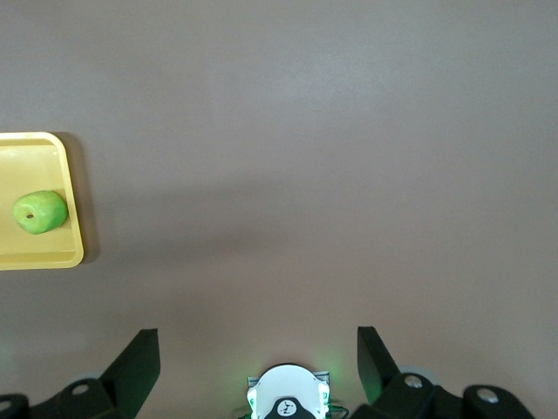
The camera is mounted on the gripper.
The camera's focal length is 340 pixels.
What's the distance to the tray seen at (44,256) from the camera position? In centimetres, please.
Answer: 67.7cm.
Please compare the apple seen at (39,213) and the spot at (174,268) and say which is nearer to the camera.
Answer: The apple seen at (39,213).
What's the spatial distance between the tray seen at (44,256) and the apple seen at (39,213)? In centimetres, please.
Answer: 13.1cm.
